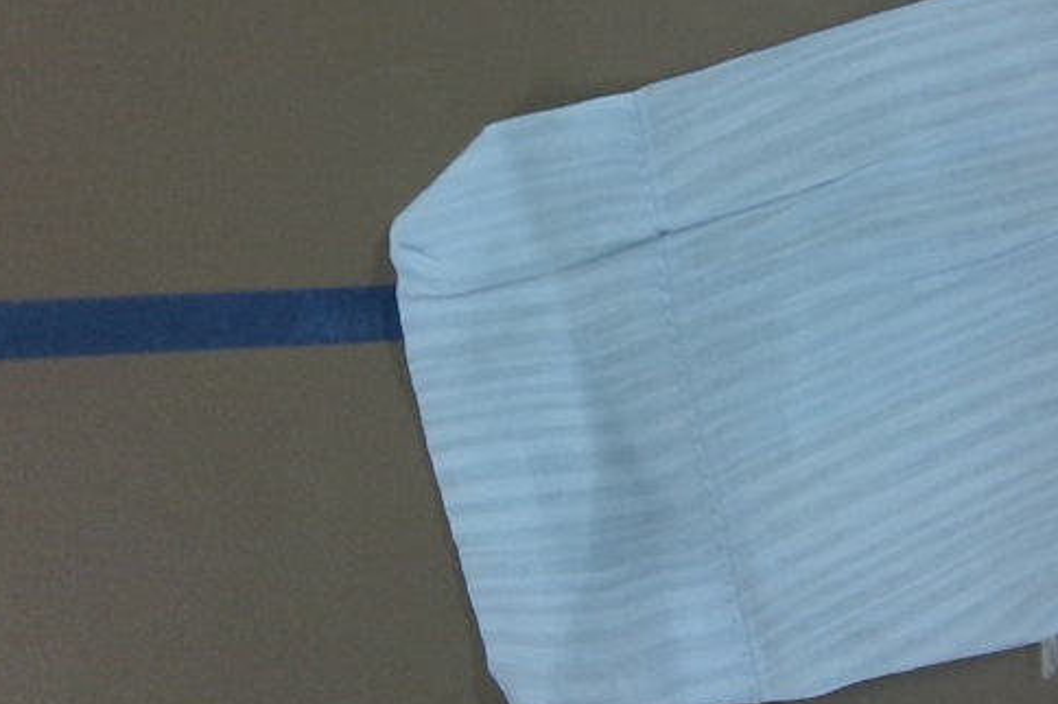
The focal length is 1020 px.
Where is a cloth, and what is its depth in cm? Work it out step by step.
Position in the image: (932, 331)
Edge pixels: (863, 20), (1013, 645)
Apparent size = sqrt((1013 - 863)^2 + (645 - 20)^2) = 643 px
Actual size ≈ 12.2 cm
Depth = focal length * actual size / apparent size = 1020 * 12.2 / 643 = 19.4 cm
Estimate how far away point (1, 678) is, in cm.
17.2
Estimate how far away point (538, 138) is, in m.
0.180
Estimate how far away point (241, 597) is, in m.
0.177
